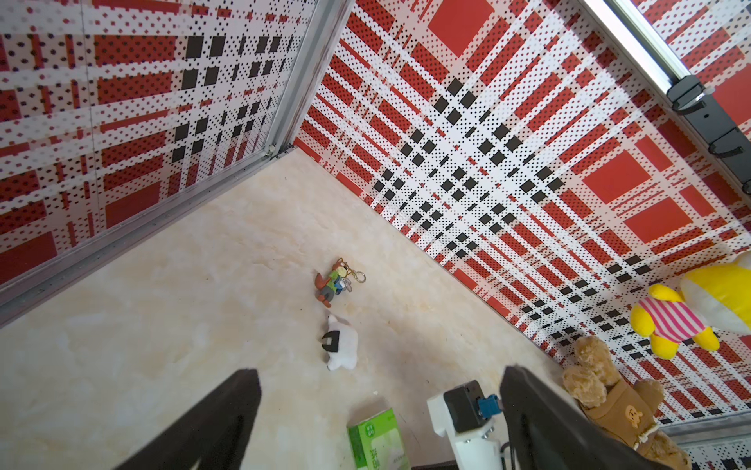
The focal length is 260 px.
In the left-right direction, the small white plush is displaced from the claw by 47 mm to the left.
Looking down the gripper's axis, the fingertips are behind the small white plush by 172 mm.
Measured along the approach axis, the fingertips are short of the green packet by 95 mm.
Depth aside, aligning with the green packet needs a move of 2 mm to the left and 231 mm down.
